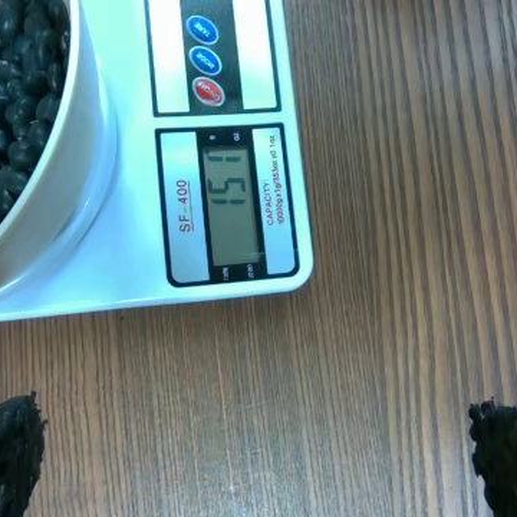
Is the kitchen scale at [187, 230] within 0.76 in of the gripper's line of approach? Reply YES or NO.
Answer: NO
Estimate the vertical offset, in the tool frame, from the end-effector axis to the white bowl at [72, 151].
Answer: 43 mm up.
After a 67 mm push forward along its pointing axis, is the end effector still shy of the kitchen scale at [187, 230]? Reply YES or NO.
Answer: YES
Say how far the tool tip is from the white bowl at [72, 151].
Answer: 88 mm.
